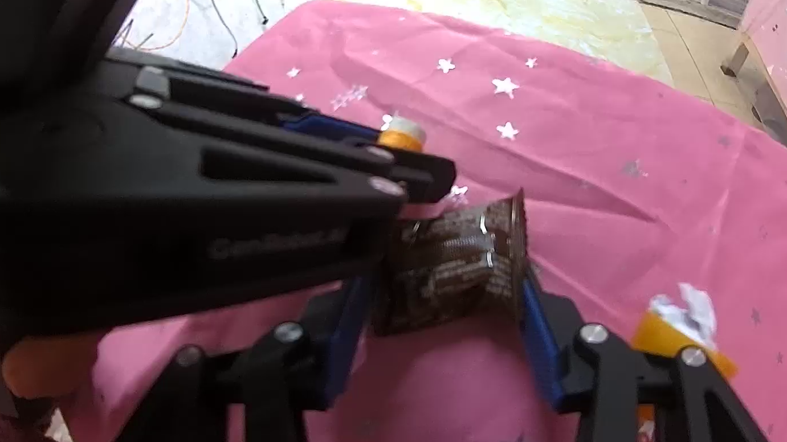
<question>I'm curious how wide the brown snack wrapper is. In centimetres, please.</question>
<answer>approx. 4.9 cm</answer>
